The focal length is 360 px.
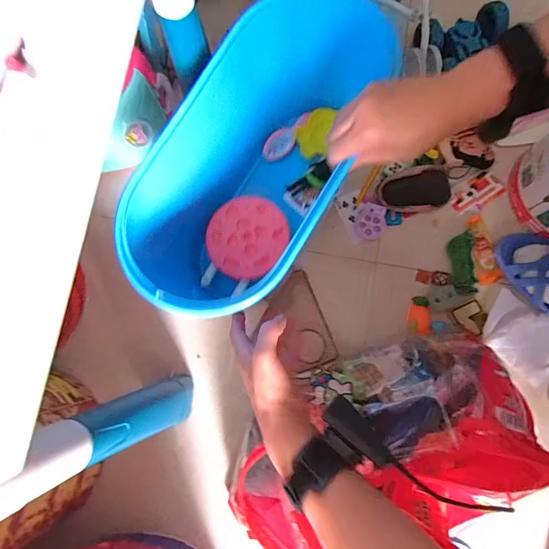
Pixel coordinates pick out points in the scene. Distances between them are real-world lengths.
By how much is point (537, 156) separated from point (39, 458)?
2.456 feet

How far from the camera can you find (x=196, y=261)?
535 millimetres

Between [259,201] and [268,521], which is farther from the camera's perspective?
[259,201]

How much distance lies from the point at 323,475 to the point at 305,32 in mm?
498

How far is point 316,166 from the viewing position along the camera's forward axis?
57.2 centimetres

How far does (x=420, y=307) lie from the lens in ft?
2.03

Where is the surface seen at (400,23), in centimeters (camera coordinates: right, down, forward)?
(21.8, -43.5, 63.3)

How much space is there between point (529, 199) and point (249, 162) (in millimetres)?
474

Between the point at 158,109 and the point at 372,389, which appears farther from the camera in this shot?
the point at 158,109

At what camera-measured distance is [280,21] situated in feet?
1.44

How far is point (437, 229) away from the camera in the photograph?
65.8 cm

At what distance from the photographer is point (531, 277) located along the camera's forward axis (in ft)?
1.98

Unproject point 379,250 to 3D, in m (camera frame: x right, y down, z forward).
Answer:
(0.188, -0.042, 0.651)

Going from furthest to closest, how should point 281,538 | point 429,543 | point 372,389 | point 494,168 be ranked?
1. point 494,168
2. point 372,389
3. point 281,538
4. point 429,543

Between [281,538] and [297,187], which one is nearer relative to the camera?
[281,538]

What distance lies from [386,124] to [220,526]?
0.63 metres

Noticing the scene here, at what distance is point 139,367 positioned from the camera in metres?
0.62

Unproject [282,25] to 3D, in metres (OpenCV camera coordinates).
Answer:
(0.009, -0.304, 0.446)

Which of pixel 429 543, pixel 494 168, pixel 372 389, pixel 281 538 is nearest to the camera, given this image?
pixel 429 543

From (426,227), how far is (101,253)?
58.9cm

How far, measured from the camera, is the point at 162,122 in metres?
0.62

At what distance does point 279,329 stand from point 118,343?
35.1 centimetres

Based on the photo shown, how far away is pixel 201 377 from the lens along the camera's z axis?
2.029 ft
